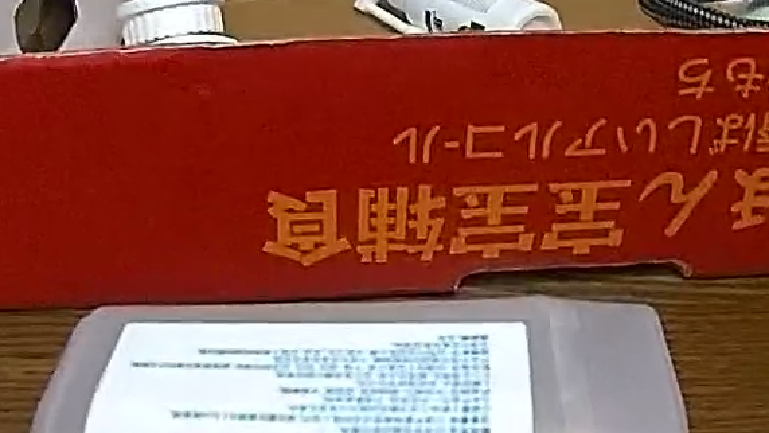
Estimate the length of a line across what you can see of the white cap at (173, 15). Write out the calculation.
Real span: about 3.9 cm
Edges: (116, 18), (222, 14)
Span in pixels = sqrt((222 - 116)^2 + (18 - 14)^2) = 106 px
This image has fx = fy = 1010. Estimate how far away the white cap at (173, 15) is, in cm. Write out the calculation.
Depth = focal length * real span / span in pixels = 1010 * 3.9 / 106 = 37.2 cm
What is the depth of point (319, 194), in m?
0.230
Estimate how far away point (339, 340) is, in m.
0.133
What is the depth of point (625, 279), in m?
0.253
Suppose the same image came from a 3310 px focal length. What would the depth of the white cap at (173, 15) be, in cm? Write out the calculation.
Depth = focal length * real span / span in pixels = 3310 * 3.9 / 106 = 121.8 cm
